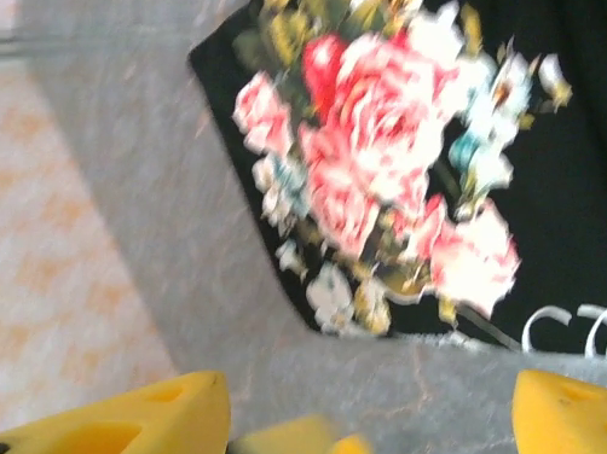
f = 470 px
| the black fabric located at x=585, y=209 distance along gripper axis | 90mm |
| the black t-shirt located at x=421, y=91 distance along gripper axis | 145mm |
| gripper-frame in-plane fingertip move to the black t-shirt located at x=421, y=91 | Right by 23mm, up by 30mm |
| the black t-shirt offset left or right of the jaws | Right by 23mm |
